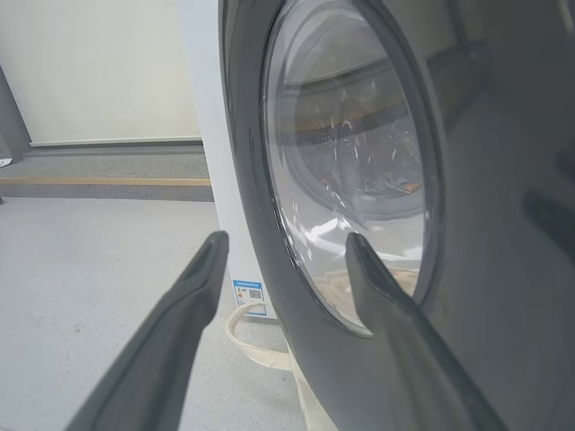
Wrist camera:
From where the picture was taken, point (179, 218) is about 48 in away.
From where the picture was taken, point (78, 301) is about 34 in away.
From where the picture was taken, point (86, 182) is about 55 in away.
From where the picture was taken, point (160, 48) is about 50 in away.
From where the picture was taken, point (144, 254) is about 41 in away.
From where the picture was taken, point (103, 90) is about 56 in away.
